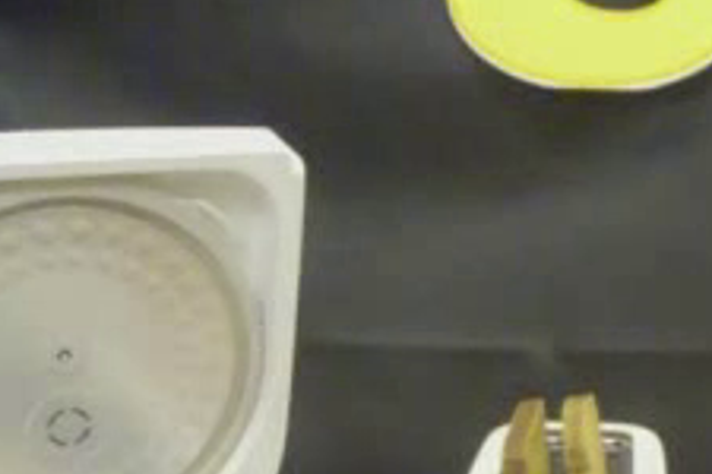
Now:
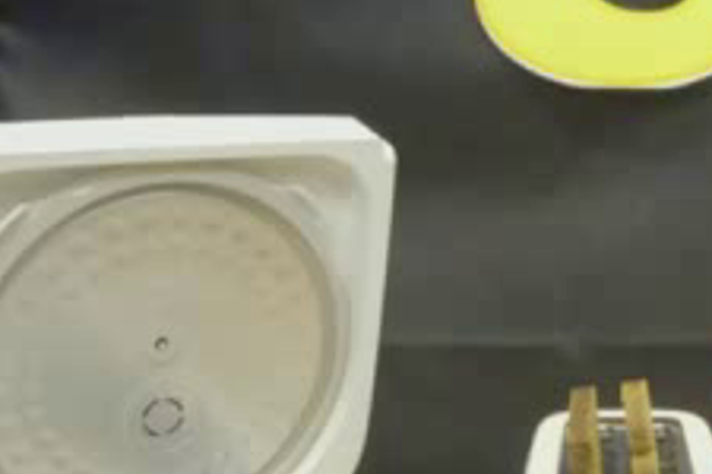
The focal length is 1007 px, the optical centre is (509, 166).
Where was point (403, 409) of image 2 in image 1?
[368, 411]
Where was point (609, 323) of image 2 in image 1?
[578, 327]
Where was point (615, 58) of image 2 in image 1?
[588, 58]
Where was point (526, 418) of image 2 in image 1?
[477, 428]
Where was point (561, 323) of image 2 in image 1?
[530, 326]
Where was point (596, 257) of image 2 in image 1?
[565, 262]
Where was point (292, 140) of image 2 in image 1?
[196, 154]
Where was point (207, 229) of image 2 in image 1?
[108, 243]
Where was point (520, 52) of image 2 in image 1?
[491, 51]
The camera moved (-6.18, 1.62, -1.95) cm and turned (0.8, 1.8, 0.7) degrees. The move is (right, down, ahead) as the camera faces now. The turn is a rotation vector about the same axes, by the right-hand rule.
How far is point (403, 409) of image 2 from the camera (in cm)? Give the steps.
In image 1: (368, 411)
Lens distortion: too large to triangulate
Estimated depth ≈ 102.3 cm
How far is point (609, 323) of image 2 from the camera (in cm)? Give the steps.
In image 1: (578, 327)
Lens distortion: too large to triangulate
Estimated depth ≈ 101.7 cm
